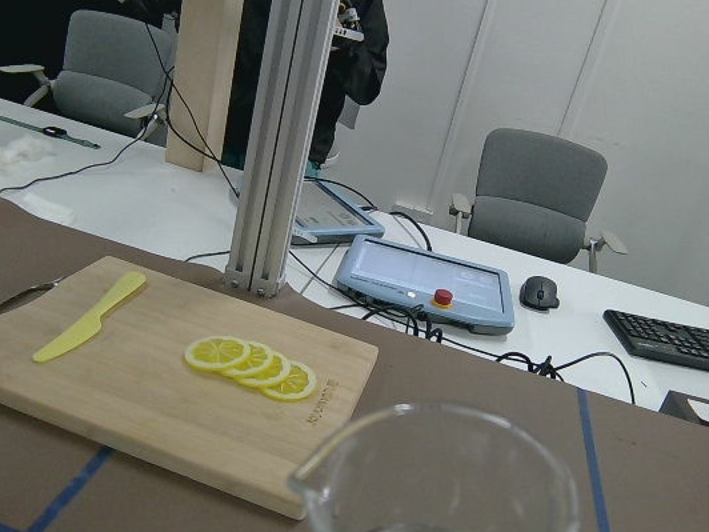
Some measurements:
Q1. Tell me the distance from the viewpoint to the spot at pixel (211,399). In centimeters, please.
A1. 53.2 cm

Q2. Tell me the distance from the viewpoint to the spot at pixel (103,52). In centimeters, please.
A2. 241.9 cm

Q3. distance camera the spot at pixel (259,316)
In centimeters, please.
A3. 66.5 cm

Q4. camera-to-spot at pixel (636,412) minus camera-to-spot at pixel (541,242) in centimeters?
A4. -143.3 cm

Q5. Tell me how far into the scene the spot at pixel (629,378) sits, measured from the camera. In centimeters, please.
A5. 93.0 cm

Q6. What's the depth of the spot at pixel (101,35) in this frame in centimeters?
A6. 239.6 cm

